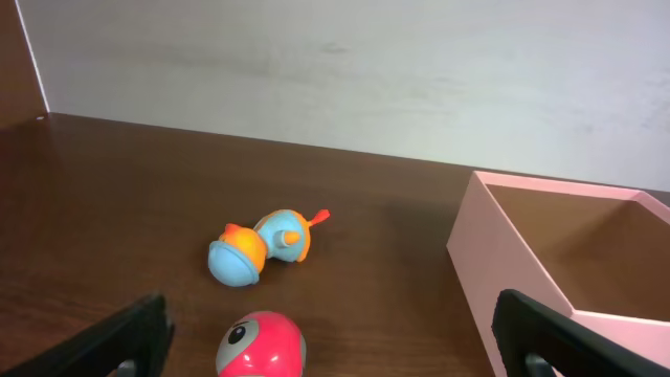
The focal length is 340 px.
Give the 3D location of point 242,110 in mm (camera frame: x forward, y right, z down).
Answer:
(610, -167, -142)

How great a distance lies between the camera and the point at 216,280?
0.326 m

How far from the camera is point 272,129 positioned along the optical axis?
62.4 centimetres

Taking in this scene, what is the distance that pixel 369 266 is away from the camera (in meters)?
0.366

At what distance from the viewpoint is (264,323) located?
0.740 feet

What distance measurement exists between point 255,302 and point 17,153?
460mm

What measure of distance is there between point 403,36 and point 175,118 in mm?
429

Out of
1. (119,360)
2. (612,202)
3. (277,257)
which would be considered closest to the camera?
(119,360)

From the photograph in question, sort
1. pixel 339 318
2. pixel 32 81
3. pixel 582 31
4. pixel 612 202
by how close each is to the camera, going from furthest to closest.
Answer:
pixel 32 81 → pixel 582 31 → pixel 612 202 → pixel 339 318

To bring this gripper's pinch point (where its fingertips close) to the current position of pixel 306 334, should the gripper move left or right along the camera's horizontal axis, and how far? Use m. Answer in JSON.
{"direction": "left", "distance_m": 0.024}

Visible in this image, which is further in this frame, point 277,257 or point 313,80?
point 313,80

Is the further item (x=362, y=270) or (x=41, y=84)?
(x=41, y=84)

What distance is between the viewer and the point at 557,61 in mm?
536

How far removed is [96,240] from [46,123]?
0.391 metres

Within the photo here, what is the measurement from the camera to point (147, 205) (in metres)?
0.416

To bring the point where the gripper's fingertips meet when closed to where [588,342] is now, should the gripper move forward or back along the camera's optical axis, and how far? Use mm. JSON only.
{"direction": "back", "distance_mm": 32}

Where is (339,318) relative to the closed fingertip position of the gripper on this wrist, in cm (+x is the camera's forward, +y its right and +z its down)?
(20.8, 0.5, 8.2)

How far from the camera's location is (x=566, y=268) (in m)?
0.395

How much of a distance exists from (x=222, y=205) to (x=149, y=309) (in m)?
0.362

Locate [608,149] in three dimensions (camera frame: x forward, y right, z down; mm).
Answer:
(598, 486, -72)

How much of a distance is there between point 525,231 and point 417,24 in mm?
345

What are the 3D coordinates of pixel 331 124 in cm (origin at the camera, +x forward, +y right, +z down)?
(61.2, -0.8, -11.7)

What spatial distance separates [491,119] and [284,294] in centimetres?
47.2

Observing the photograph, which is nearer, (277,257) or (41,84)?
(277,257)

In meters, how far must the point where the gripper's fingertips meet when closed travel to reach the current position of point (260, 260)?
0.232

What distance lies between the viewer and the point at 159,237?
1.211 feet

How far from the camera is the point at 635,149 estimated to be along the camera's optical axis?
594mm
